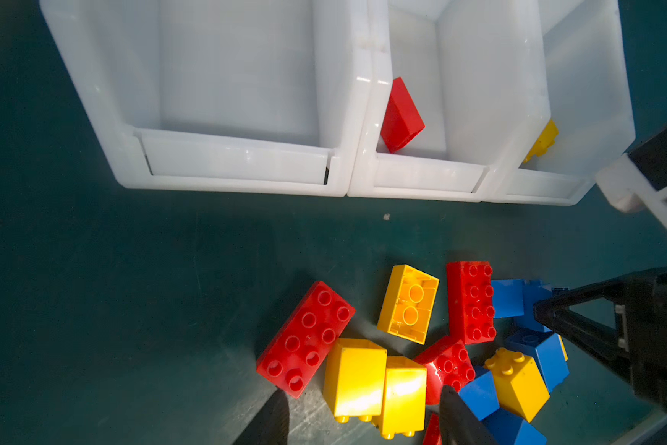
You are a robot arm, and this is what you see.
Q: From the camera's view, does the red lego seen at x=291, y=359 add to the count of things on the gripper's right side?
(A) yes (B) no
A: B
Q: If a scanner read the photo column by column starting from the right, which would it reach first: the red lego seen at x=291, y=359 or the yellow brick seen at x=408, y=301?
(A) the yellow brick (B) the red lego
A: A
